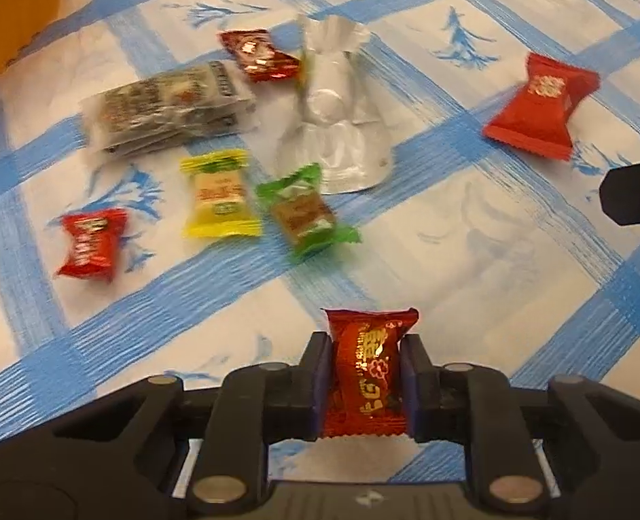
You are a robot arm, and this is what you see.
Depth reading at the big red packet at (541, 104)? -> Approximately 23.2 centimeters.
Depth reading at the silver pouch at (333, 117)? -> Approximately 22.9 centimeters.
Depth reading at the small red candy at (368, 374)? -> Approximately 13.6 centimeters.
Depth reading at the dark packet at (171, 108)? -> Approximately 22.5 centimeters.
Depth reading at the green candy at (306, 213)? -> Approximately 20.5 centimeters.
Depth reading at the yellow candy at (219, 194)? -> Approximately 21.2 centimeters.
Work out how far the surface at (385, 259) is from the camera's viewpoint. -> Approximately 21.1 centimeters.
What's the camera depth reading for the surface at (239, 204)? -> Approximately 21.1 centimeters.
